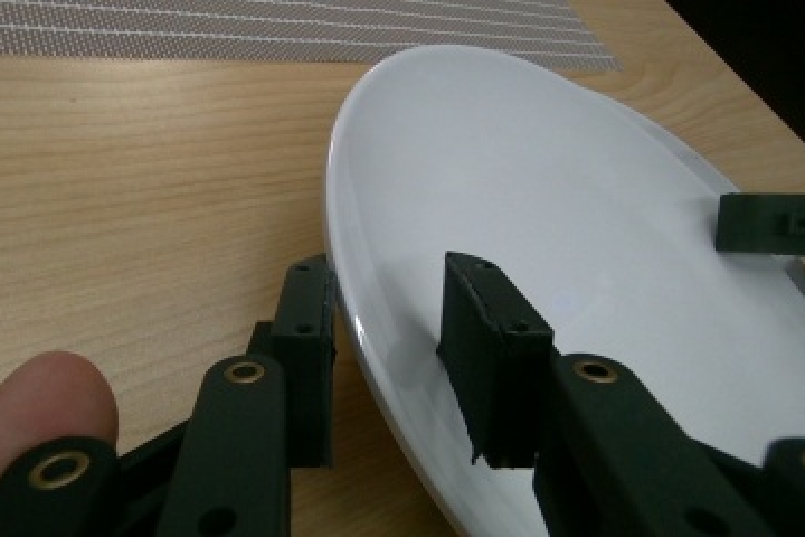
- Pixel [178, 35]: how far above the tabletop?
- 0 mm
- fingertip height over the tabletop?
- 37 mm
